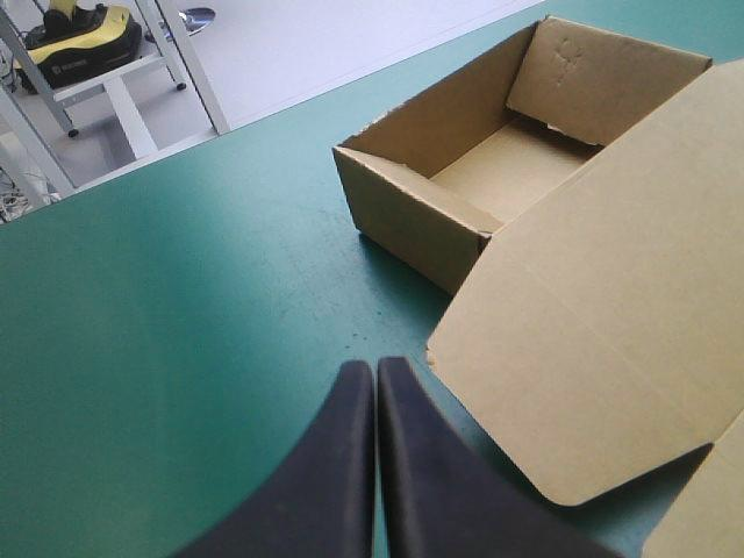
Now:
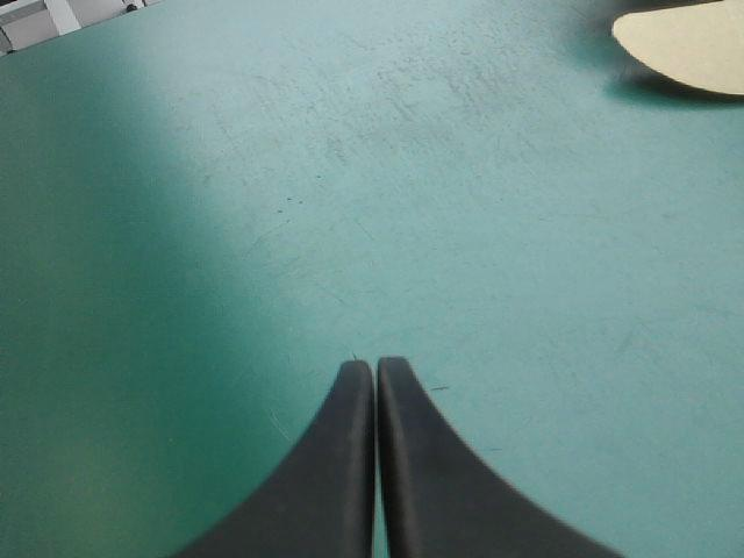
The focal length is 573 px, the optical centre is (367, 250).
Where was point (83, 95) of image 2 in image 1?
[170, 226]
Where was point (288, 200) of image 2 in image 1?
[352, 338]
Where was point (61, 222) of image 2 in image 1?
[159, 354]
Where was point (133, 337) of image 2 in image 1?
[226, 470]
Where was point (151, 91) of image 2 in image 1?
[229, 223]
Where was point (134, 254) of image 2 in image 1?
[222, 387]
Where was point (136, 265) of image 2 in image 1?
[225, 399]
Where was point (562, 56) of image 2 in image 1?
hidden
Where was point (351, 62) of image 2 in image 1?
hidden
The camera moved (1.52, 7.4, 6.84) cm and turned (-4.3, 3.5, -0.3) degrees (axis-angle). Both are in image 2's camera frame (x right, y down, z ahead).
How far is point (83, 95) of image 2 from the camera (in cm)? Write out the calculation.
In image 1: (170, 226)
Lens distortion: small
With the camera's turn undone = (170, 226) rotated by (4.3, -3.5, 0.3) degrees = (129, 180)
Disparity in y = 180 - 95 = 85 px
Pixels from centre = 180 - 250 = -70 px
Depth = (focal length × move down - pixels from centre × move ahead) / disparity = (573 × 7.4 - (-70) × 6.84) / 85 = (4240.2 - (-478.8)) / 85 = 4719 / 85 = 55.5 cm
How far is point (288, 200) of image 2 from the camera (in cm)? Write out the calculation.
In image 1: (352, 338)
Lens distortion: small
With the camera's turn undone = (352, 338) rotated by (4.3, -3.5, 0.3) degrees = (317, 294)
Disparity in y = 294 - 200 = 94 px
Pixels from centre = 294 - 250 = 44 px
Depth = (focal length × move down - pixels from centre × move ahead) / disparity = (573 × 7.4 - 44 × 6.84) / 94 = (4240.2 - 300.96) / 94 = 3939.24 / 94 = 41.9 cm
